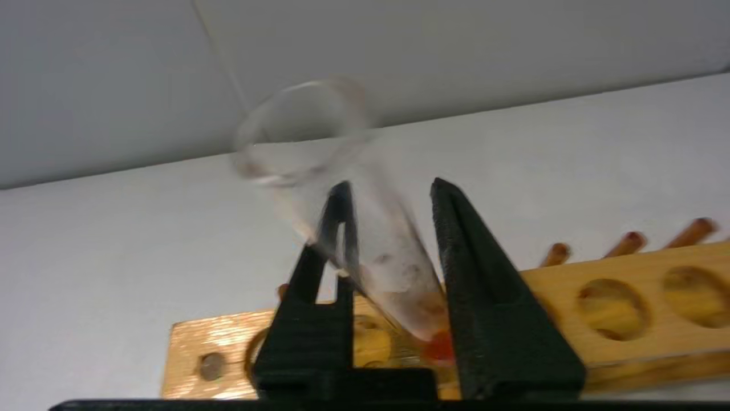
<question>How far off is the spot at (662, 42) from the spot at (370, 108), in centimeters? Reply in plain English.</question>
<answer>Measured point to point, the spot at (370, 108) and the spot at (662, 42) are 22.7 cm apart.</answer>
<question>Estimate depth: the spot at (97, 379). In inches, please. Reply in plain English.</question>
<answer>The spot at (97, 379) lies at roughly 8.9 in from the camera.</answer>
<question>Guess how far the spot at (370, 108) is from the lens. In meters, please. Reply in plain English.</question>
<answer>The spot at (370, 108) sits 0.307 m from the camera.</answer>
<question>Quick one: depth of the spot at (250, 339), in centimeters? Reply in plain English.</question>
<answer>The distance from the camera to the spot at (250, 339) is 13.4 cm.</answer>
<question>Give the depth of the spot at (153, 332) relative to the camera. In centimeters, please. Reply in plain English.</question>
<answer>The depth of the spot at (153, 332) is 23.8 cm.</answer>
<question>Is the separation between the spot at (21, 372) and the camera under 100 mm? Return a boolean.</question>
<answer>False</answer>
